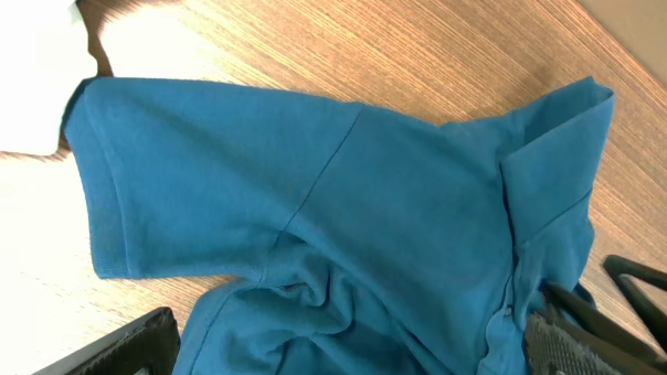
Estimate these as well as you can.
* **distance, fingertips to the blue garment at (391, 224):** 19.8 centimetres
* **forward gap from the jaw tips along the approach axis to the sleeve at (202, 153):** 16.2 centimetres
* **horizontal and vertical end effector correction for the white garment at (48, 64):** left 19.6 centimetres / up 5.0 centimetres
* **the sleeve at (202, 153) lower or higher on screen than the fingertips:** higher
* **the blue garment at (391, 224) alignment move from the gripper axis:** right 3.1 centimetres / down 7.4 centimetres
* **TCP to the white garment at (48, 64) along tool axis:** 17.1 centimetres
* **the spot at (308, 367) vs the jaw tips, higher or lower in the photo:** lower
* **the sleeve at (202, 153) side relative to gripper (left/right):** left
